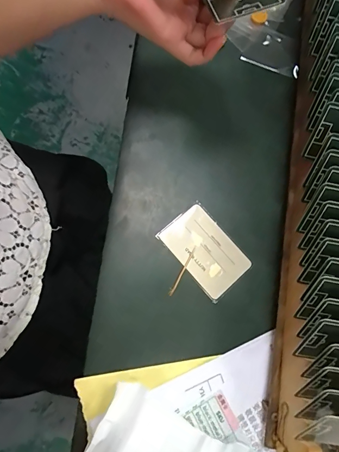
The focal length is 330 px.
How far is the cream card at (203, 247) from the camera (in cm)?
33.4
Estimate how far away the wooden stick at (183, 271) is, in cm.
32.6
